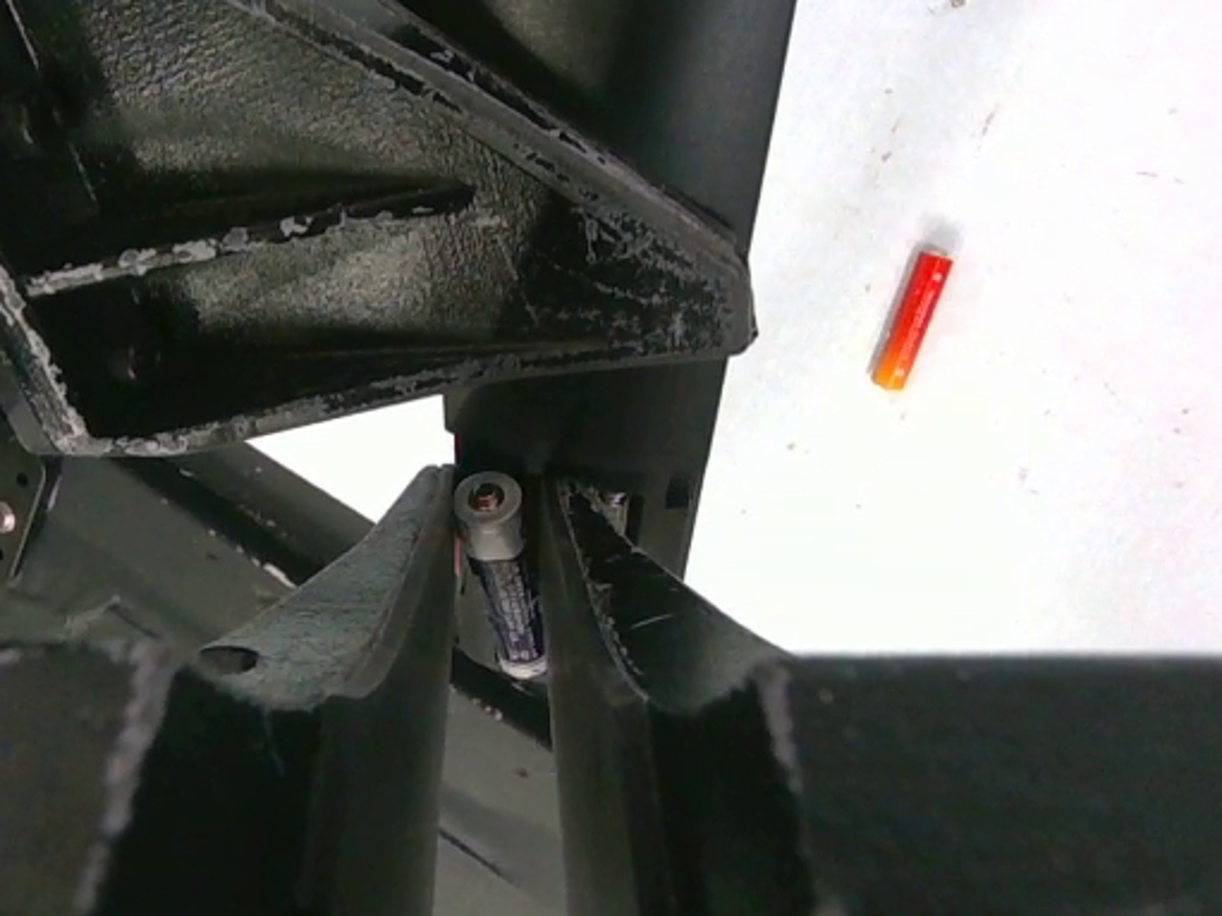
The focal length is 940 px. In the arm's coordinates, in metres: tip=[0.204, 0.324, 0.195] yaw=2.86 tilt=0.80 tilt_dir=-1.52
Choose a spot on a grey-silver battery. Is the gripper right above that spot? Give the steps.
Grey-silver battery: at (489, 501)
Going straight down, the gripper lands at: (495, 486)
Offset right in the image ~ 0.003 m
Offset up in the image ~ 0.001 m
Image right, in the arm's axes = (cos(yaw), sin(yaw)) = (cos(2.86), sin(2.86)) = (-0.961, 0.278)
Image up, in the arm's axes = (-sin(yaw), cos(yaw)) = (-0.278, -0.961)
Move = offset right * image right + offset up * image up = 0.003 * (-0.961, 0.278) + 0.001 * (-0.278, -0.961) = (-0.003, 0.000) m
New position = tip + move = (0.204, 0.324) + (-0.003, 0.000) = (0.201, 0.324) m
Distance to move = sqrt((-0.003)**2 + 0.000**2) = 0.003 m
Lined up (within 0.02 m)? 0.003 < 0.02, so yes
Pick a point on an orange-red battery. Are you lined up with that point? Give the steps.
Orange-red battery: at (931, 269)
Going straight down, the gripper lands at: (495, 486)
Offset right in the image ~ 0.081 m
Offset up in the image ~ 0.031 m
Image right, in the arm's axes = (cos(yaw), sin(yaw)) = (cos(2.86), sin(2.86)) = (-0.961, 0.278)
Image up, in the arm's axes = (-sin(yaw), cos(yaw)) = (-0.278, -0.961)
Move = offset right * image right + offset up * image up = 0.081 * (-0.961, 0.278) + 0.031 * (-0.278, -0.961) = (-0.086, -0.007) m
New position = tip + move = (0.204, 0.324) + (-0.086, -0.007) = (0.118, 0.317) m
Distance to move = sqrt((-0.086)**2 + (-0.007)**2) = 0.086 m
Lined up (within 0.02 m)? 0.086 >= 0.02, so no
